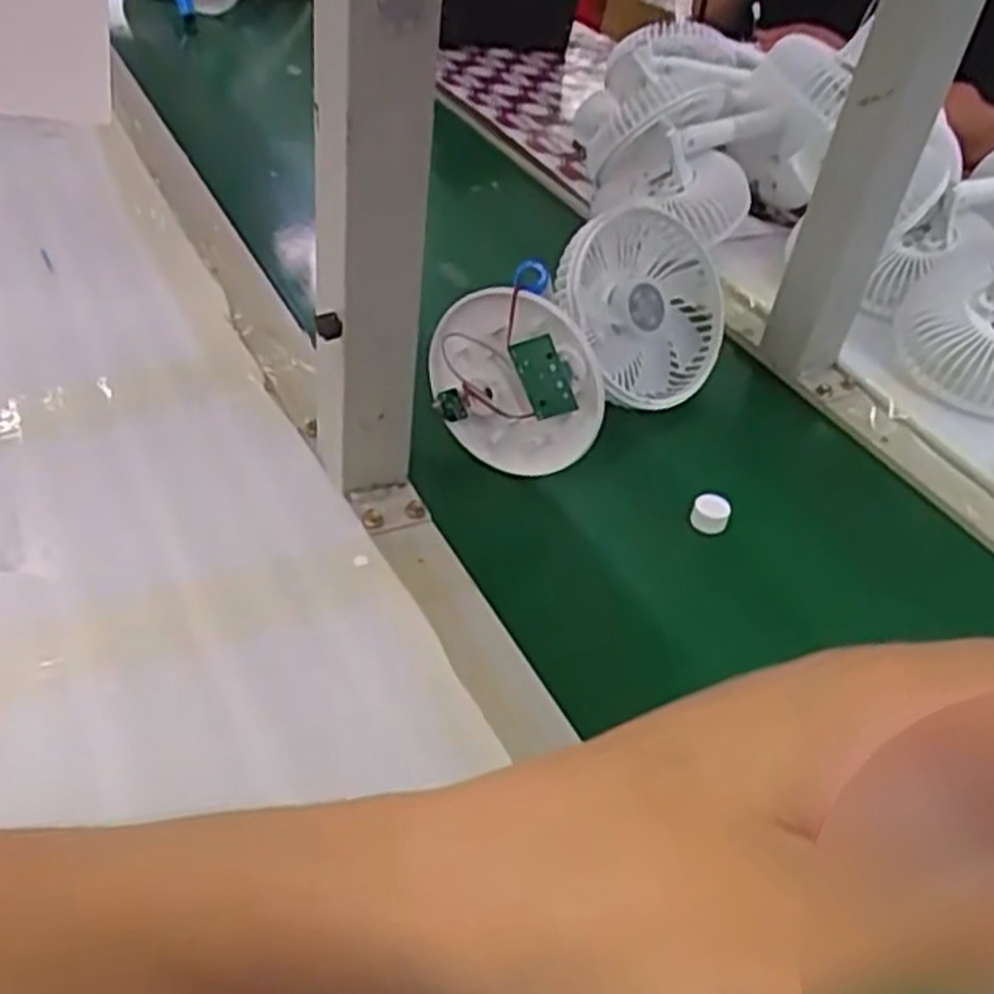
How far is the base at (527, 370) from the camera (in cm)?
54.4
